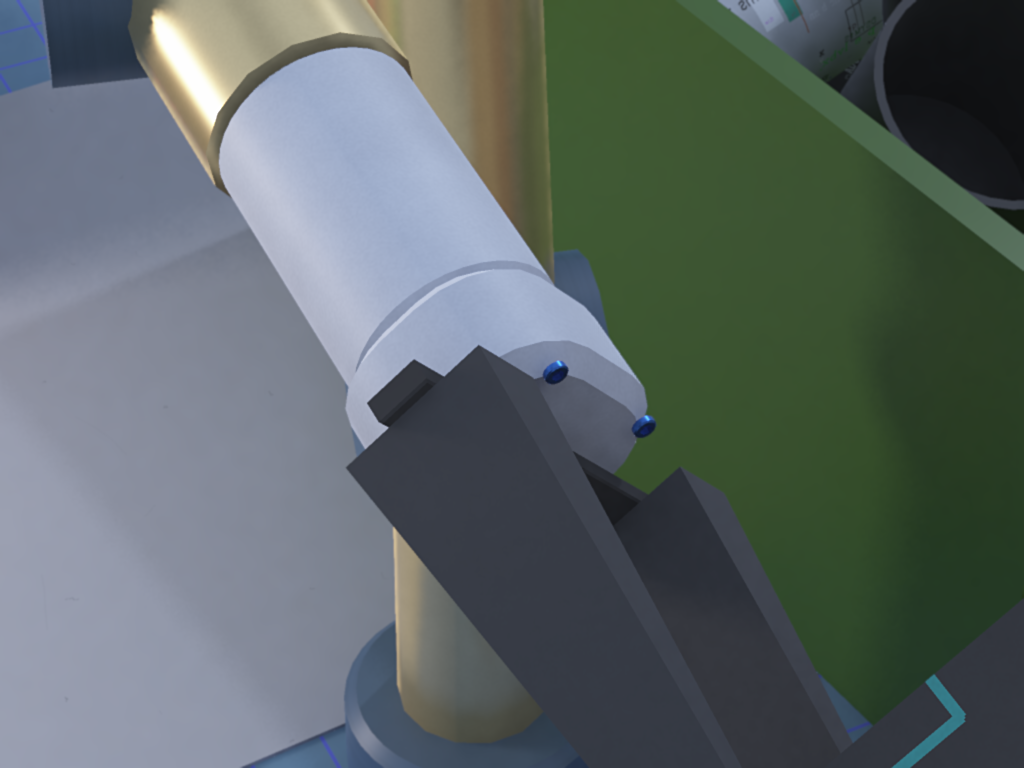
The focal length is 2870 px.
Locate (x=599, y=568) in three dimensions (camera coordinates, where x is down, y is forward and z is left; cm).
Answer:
(3.2, 49.3, -1.5)

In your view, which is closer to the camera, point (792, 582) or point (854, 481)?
point (854, 481)

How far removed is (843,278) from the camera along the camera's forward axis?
0.87 m

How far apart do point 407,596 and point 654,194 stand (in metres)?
0.17

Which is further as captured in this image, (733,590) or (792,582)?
(792,582)

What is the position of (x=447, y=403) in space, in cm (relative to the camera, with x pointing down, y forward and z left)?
(0.4, 51.5, 1.2)

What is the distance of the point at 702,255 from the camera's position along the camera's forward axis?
0.94 m

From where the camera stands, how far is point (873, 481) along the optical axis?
2.957 ft

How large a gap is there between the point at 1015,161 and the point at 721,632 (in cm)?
51.4

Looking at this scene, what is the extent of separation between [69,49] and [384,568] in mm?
405

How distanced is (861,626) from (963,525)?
0.09m

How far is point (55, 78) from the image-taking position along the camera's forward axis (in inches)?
25.48

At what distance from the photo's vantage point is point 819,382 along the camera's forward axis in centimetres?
90.6

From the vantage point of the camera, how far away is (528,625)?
0.50 meters

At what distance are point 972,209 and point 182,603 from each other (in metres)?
0.33

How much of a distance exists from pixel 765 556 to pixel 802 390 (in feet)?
0.28

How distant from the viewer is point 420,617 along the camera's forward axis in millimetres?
878

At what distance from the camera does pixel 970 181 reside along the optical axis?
1029mm

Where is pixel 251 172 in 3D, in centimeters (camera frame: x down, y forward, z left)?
(-4.4, 59.5, 5.4)

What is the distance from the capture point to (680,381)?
98.1 cm

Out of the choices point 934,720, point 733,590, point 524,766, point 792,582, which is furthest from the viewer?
point 792,582

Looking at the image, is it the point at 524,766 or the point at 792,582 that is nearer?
the point at 524,766

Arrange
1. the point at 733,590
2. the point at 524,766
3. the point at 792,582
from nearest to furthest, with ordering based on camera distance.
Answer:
1. the point at 733,590
2. the point at 524,766
3. the point at 792,582
